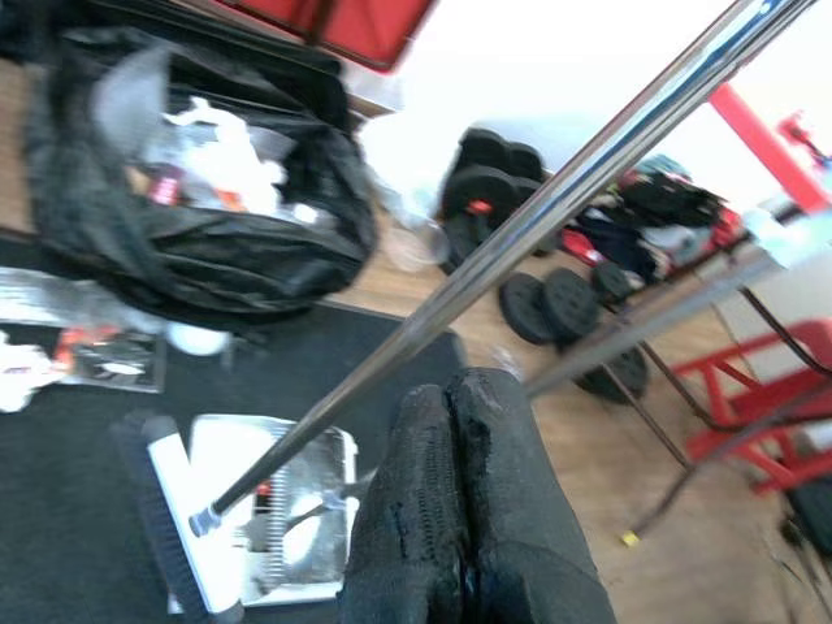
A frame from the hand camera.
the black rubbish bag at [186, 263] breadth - 45.1 centimetres
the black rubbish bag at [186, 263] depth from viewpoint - 68.6 centimetres
